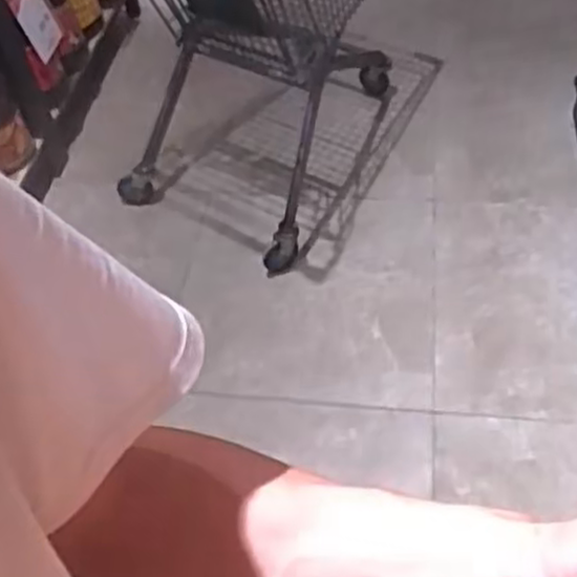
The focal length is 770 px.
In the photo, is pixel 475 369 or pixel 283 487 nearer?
pixel 283 487

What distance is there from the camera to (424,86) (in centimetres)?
204.8

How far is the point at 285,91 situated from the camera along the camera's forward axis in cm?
204.7

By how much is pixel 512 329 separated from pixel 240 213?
707 millimetres

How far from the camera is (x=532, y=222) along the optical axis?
176.6 cm

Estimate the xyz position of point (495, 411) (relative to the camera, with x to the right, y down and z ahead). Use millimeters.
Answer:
(416, 242, 1581)

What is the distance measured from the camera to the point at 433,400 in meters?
1.565

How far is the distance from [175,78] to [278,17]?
0.285 metres

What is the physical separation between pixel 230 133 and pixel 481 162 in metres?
0.738

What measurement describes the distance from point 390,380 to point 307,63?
2.324ft

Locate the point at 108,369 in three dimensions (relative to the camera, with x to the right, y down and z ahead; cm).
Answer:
(-7.2, 3.2, 32.0)

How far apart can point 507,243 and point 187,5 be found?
2.982 feet

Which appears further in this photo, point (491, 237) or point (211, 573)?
point (491, 237)

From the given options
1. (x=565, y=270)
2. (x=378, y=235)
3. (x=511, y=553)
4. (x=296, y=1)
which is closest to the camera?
(x=511, y=553)

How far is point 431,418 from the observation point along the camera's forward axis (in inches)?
62.10

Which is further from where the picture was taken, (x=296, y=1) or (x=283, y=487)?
(x=296, y=1)

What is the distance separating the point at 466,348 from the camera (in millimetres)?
1673

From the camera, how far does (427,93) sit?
199.4 centimetres

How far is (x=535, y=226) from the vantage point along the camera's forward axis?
69.42 inches

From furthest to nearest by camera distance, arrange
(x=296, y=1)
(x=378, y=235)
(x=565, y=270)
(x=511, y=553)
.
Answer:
(x=378, y=235)
(x=565, y=270)
(x=296, y=1)
(x=511, y=553)

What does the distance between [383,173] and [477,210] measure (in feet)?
0.857

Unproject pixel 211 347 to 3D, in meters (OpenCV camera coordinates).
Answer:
(-0.167, 0.124, 1.717)

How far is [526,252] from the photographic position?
1.755 m
